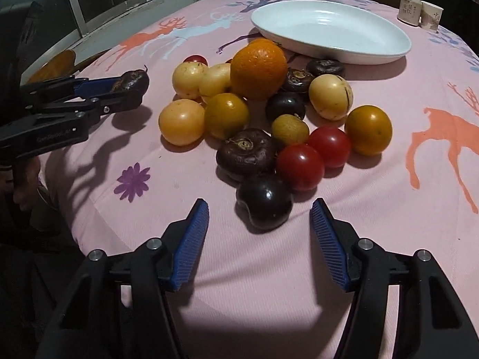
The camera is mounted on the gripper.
In this image, is the dark round fruit narrower than 1 centimetre?
a. Yes
b. No
=> b.
What's the depth to the dark round fruit?
a. 11.0 centimetres
b. 4.2 centimetres
c. 17.9 centimetres
d. 6.8 centimetres
=> a.
